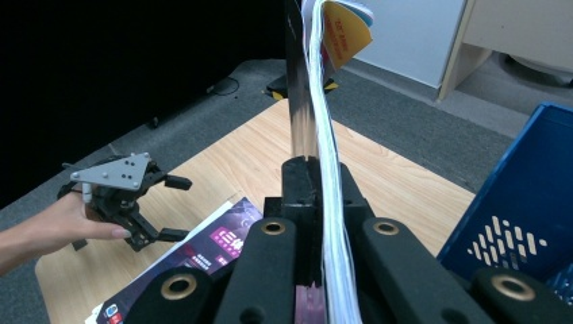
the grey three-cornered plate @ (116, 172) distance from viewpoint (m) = 0.360
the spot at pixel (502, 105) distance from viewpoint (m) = 1.482
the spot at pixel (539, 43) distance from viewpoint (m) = 1.145
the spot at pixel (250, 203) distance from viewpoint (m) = 0.478
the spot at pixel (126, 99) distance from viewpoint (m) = 1.487
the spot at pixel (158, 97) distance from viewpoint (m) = 1.611
